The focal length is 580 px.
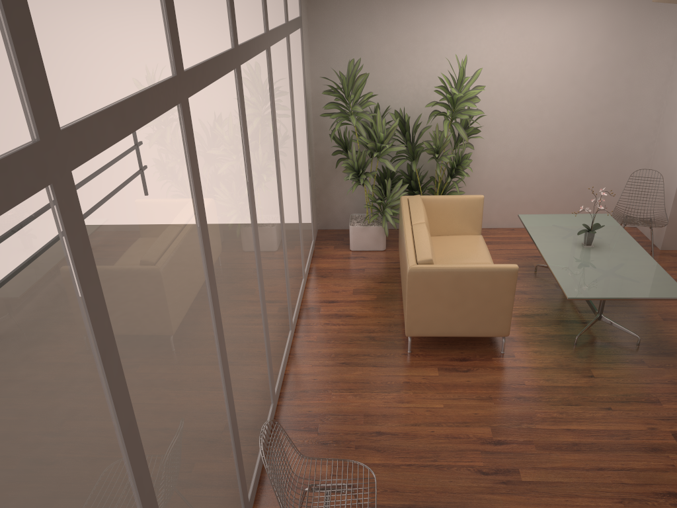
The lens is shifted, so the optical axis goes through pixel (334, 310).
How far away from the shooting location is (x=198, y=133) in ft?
8.14

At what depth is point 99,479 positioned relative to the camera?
1601 mm

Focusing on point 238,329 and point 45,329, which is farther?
point 238,329

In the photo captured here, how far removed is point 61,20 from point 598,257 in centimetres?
483

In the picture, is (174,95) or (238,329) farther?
(238,329)

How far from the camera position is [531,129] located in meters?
6.74

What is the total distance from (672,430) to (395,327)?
2306 millimetres

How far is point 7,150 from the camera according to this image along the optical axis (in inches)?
47.3

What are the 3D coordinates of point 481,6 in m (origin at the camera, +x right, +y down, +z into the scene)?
(1.56, -3.21, 6.16)

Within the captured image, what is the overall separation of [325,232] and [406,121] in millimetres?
1724

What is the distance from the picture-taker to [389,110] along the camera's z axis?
265 inches

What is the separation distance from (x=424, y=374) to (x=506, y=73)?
3792mm

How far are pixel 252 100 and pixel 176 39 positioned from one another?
4.51 ft

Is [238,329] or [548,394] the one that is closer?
[238,329]

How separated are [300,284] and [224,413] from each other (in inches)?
117

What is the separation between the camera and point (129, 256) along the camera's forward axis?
5.87 ft

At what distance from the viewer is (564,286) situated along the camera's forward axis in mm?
4734

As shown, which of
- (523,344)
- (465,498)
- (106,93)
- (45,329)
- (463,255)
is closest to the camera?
(45,329)

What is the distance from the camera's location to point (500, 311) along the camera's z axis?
471 cm

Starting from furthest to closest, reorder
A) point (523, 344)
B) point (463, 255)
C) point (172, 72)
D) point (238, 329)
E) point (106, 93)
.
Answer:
point (463, 255) → point (523, 344) → point (238, 329) → point (172, 72) → point (106, 93)

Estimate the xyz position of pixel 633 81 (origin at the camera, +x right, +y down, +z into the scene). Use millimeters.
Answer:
(3291, -2520, 6424)

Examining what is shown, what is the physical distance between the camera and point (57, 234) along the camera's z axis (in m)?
1.39

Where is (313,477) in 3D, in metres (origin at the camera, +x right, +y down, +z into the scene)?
(-0.13, 1.07, 3.76)
